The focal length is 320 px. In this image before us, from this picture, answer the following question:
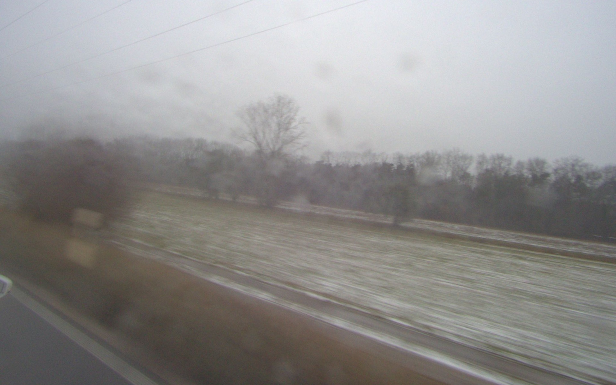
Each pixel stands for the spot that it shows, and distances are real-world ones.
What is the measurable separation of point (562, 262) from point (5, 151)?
49.6 meters

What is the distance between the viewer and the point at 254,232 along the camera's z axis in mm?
32596

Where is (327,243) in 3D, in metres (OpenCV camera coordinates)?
(1.77, 3.93, 30.57)

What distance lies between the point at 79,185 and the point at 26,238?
147 inches

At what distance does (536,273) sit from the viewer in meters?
27.8

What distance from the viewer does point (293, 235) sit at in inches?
1302

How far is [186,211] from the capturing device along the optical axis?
45699mm

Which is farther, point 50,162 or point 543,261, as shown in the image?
point 543,261

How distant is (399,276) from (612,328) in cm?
977

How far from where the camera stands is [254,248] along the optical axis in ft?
76.5

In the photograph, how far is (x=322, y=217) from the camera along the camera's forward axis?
6163 cm

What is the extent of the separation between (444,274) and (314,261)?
916 cm

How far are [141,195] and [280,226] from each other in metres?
30.1

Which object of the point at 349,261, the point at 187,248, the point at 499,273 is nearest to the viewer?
the point at 187,248

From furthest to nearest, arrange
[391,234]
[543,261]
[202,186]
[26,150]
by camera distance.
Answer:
[202,186], [391,234], [543,261], [26,150]

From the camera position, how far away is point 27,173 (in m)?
10.9

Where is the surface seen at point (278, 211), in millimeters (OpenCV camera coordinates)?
(-6465, 2063, 65496)

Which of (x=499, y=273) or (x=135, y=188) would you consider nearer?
(x=135, y=188)

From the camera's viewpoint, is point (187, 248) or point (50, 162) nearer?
point (50, 162)

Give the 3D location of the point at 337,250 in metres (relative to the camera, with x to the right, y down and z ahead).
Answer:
(2.35, 4.06, 26.96)

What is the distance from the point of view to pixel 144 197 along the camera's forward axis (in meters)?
10.6

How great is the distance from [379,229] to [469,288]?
33165 millimetres

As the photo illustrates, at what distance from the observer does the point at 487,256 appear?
115 feet
